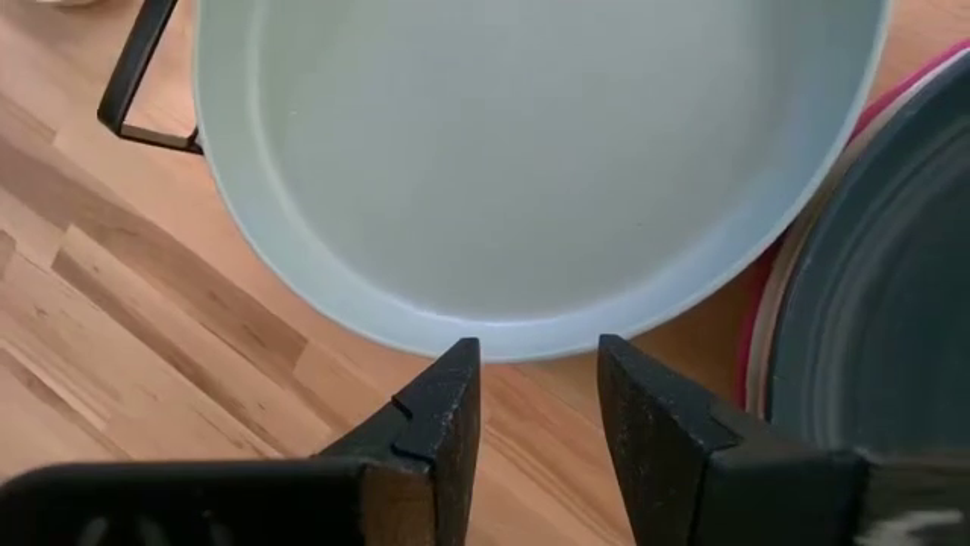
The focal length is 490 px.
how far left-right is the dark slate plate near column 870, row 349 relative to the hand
right 8.5 cm

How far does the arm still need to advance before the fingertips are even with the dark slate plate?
1.3 cm

